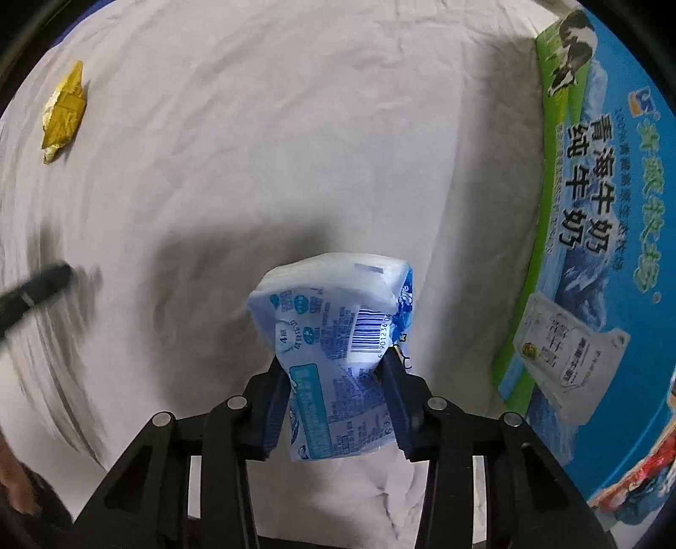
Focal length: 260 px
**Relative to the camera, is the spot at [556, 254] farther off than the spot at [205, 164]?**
no

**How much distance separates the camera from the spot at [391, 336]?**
97 millimeters from the camera.

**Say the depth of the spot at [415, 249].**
Close to 138 millimeters.

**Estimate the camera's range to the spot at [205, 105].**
Around 115 millimeters.

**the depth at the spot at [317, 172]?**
128 millimeters or so.

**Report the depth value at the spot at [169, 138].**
That's 120 millimeters.

